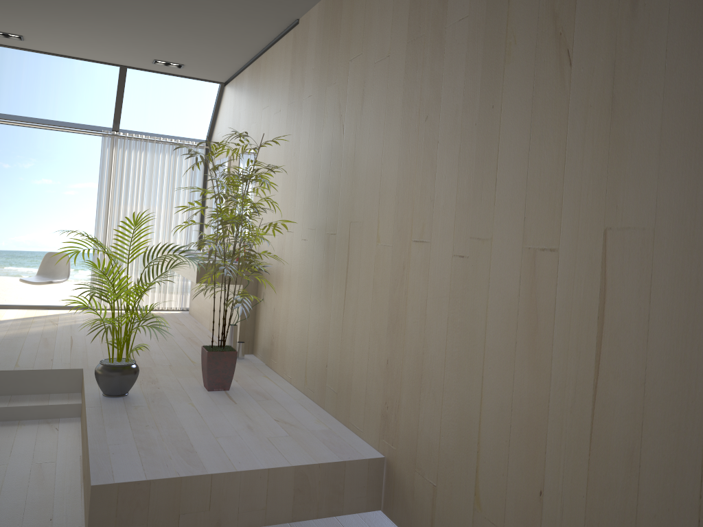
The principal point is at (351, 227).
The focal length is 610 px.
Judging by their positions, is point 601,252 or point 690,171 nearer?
point 690,171

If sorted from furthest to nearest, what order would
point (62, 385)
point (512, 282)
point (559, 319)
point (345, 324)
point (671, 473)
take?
point (62, 385) > point (345, 324) > point (512, 282) > point (559, 319) > point (671, 473)

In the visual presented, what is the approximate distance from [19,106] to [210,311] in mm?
12519

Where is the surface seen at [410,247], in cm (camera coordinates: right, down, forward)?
(29, 10, 296)

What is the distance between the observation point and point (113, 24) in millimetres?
5224

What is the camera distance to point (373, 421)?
3179 mm

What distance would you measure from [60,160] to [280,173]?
13465 millimetres

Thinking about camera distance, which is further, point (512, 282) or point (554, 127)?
point (512, 282)

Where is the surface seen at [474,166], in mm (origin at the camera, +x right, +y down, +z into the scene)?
(511, -253, 2533)

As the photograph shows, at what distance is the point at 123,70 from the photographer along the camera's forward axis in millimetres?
6654

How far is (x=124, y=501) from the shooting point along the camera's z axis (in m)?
2.52

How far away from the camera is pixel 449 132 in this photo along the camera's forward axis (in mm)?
2721

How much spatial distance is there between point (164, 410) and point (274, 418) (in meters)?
0.64

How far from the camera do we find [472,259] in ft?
8.18

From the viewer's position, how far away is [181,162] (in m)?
7.40

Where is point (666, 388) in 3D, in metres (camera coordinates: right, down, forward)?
(0.86, 0.44, 1.66)

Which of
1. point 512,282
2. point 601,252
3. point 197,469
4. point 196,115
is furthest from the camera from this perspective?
point 196,115

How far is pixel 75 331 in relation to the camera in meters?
5.72

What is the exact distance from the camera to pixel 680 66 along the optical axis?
1688 mm

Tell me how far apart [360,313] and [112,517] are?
5.08ft

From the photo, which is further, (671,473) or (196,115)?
(196,115)

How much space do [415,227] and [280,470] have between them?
1.29 meters

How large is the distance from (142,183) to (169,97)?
34.9ft
